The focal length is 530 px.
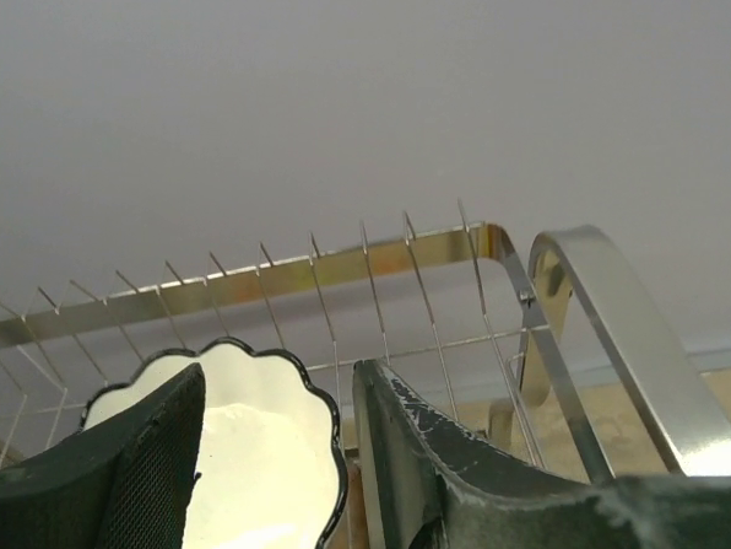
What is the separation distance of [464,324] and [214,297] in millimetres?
340

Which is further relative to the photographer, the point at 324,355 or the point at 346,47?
the point at 324,355

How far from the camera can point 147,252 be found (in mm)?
494

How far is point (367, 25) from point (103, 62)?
19.4cm

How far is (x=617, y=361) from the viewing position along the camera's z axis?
0.615ft

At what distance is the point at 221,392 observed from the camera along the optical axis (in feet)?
0.85

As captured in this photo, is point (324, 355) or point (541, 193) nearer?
point (541, 193)

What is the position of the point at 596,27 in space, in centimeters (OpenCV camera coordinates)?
(16.1, -17.3, 38.7)

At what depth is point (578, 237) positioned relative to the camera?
0.742ft

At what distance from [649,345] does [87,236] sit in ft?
1.52

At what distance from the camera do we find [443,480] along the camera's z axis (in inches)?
2.68

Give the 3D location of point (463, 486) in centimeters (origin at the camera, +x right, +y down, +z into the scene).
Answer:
(1.2, 2.6, 6.4)

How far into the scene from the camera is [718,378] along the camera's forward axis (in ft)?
2.00

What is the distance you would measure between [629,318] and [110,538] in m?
0.18

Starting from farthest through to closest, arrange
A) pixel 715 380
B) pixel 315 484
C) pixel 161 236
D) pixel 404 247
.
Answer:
pixel 715 380
pixel 161 236
pixel 404 247
pixel 315 484

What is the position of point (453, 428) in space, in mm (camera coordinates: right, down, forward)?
(15, 27, 96)

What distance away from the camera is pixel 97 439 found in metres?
0.08

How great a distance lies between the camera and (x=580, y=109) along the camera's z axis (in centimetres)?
43.0

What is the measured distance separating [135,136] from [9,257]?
0.20 metres

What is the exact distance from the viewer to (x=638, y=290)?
0.662 feet

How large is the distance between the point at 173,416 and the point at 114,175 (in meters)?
0.40

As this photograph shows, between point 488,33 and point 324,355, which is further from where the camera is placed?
point 324,355

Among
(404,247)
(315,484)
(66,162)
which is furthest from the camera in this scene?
(66,162)
